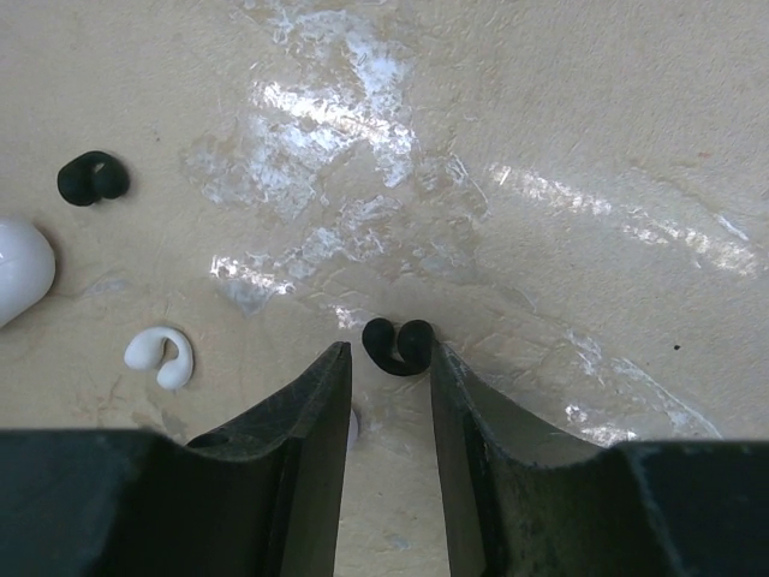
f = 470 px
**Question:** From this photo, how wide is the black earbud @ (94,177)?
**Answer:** Approx. 2.7 centimeters

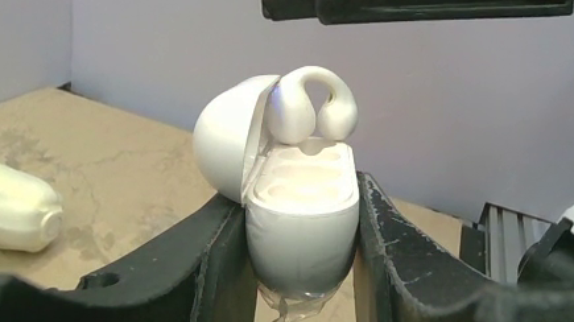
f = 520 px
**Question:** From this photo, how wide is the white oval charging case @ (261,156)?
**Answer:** Approx. 3.2 centimeters

